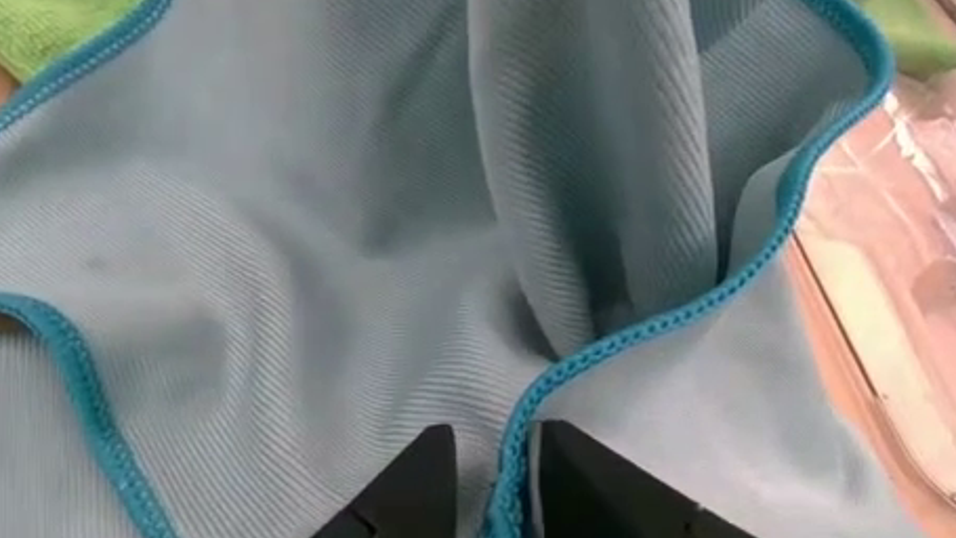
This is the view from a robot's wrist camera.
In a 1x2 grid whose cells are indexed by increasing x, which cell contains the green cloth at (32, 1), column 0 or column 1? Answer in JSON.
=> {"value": "column 0"}
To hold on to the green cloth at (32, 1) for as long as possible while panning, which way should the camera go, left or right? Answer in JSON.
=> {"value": "left"}
